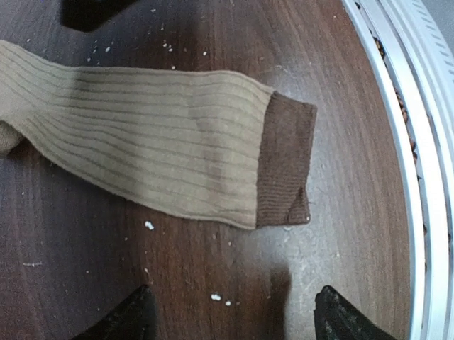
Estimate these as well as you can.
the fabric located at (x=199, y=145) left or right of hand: left
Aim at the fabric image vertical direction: up
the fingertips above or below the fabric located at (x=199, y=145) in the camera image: below
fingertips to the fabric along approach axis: 2.1 in
